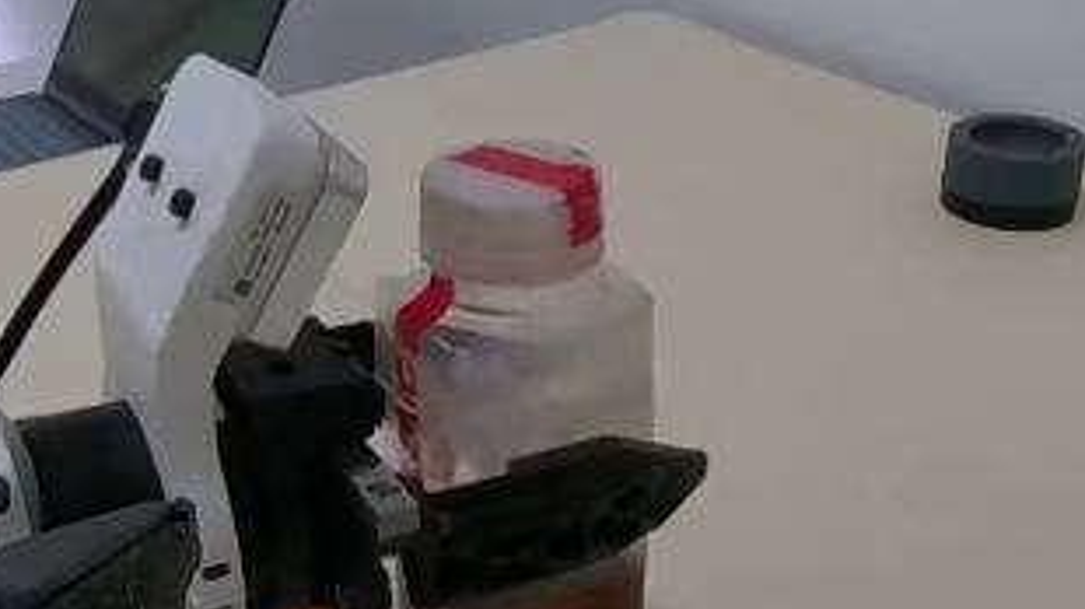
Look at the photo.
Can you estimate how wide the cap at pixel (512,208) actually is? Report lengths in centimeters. The cap at pixel (512,208): about 3.7 cm.
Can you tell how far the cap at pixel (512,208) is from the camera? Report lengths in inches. The camera is 11.0 in from the cap at pixel (512,208).
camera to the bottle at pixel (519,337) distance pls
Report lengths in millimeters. Maybe 286 mm.
